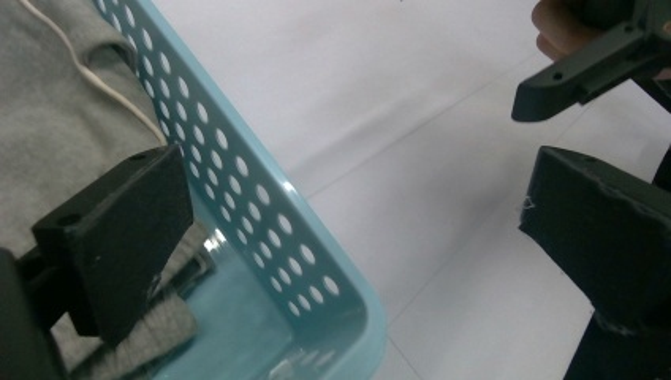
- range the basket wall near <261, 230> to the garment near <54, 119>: 0.103 metres
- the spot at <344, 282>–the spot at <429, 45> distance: 0.312 metres
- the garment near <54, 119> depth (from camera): 0.149 metres
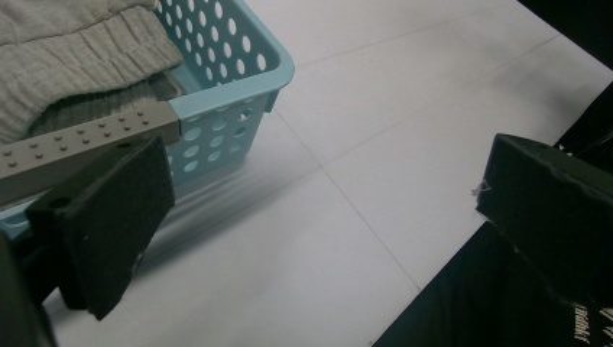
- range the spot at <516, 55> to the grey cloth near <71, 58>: 0.503 metres
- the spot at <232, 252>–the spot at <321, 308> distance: 0.060 metres
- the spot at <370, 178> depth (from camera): 0.239 metres
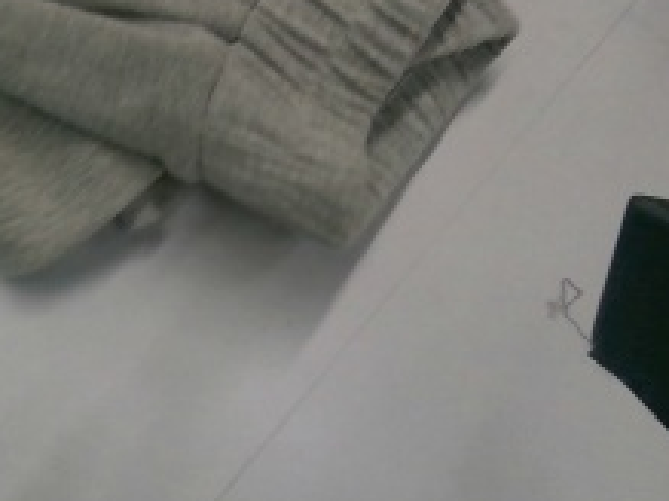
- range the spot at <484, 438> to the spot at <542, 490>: 0.020 metres
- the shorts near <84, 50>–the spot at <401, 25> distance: 0.081 metres
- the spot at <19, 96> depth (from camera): 0.156 metres
